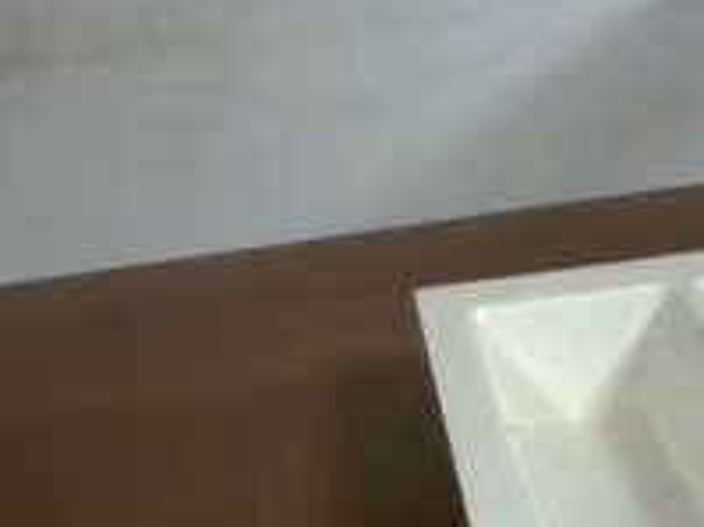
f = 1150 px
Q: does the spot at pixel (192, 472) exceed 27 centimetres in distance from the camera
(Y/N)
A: Y
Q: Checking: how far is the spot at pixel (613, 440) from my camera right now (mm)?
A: approx. 416 millimetres
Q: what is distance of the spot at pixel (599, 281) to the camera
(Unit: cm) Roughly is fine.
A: approx. 43 centimetres
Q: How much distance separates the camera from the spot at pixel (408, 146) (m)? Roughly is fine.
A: approx. 0.60 metres
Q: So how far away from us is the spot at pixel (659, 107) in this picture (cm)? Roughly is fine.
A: approx. 60 centimetres
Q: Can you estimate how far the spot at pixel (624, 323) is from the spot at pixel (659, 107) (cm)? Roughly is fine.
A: approx. 21 centimetres
